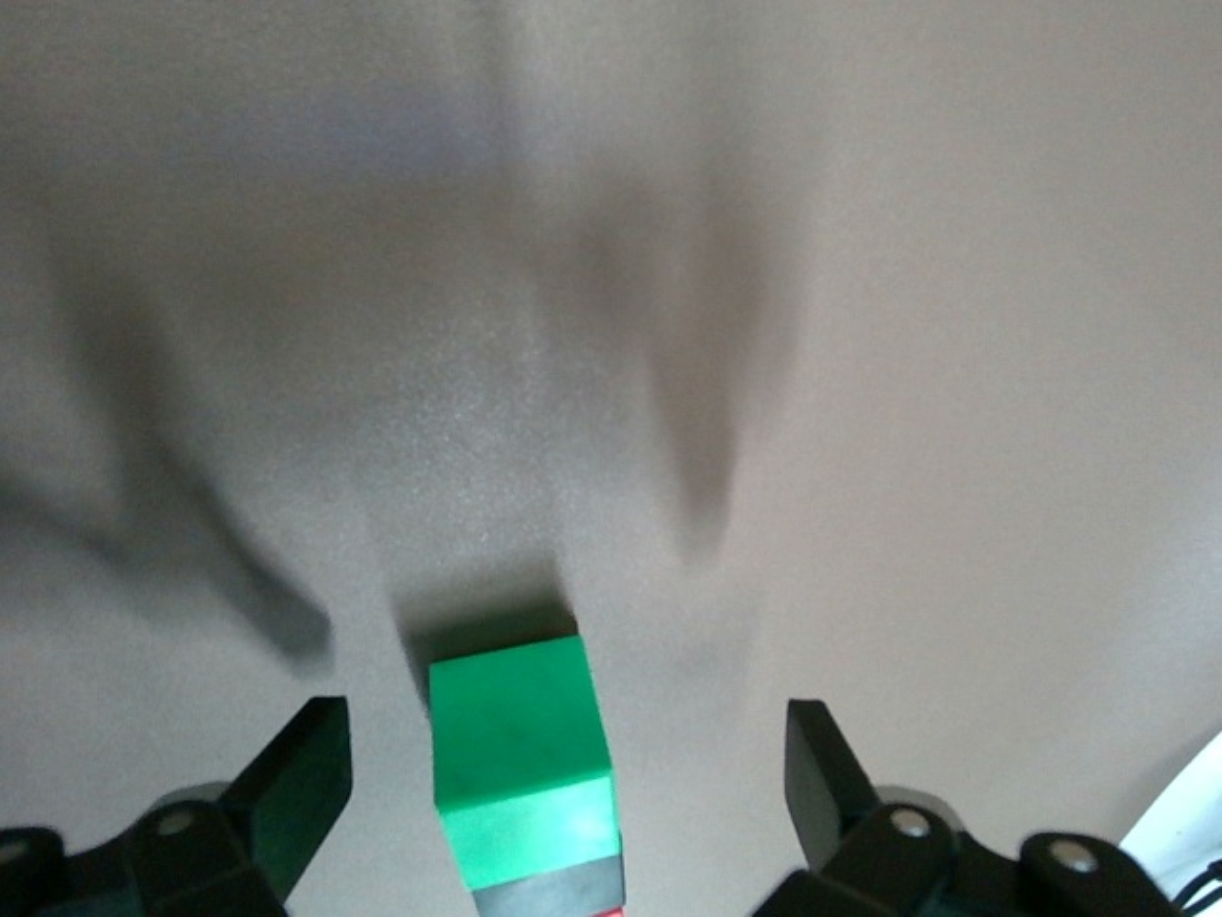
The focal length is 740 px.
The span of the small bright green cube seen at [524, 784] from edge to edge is 3.3 centimeters.
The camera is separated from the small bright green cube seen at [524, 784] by 13.5 centimeters.
